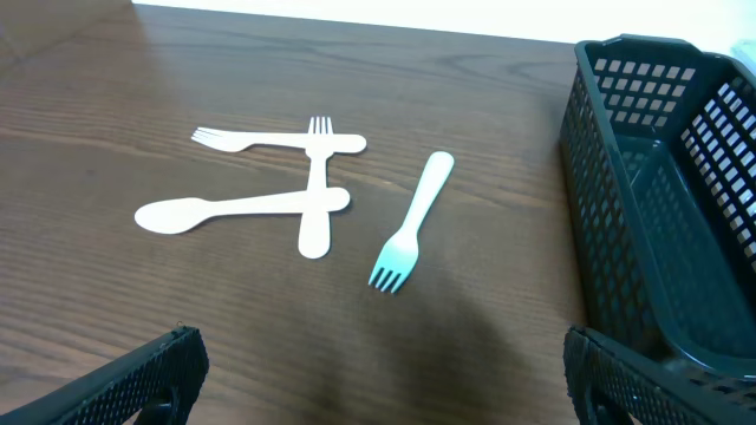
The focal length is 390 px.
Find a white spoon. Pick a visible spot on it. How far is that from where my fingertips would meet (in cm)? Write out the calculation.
Where the fingertips would meet: pixel (376, 348), depth ≈ 9.5 cm
White spoon: pixel (171, 216), depth ≈ 28.7 cm
Ahead = object depth − fingertip depth = 28.7 − 9.5 = 19.2 cm
Right of the fingertips ≈ -15.6 cm
Down from the fingertips ≈ -3.1 cm
Straight-line distance = √(ahead² + right² + down²) = √(19.2² + (-15.6)² + (-3.1)²) = 24.9 cm
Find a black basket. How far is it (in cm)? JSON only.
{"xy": [657, 142], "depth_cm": 36.7}
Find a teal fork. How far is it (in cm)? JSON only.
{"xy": [399, 253], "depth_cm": 27.0}
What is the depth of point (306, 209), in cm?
29.0
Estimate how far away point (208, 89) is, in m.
0.433
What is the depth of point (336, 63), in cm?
47.8
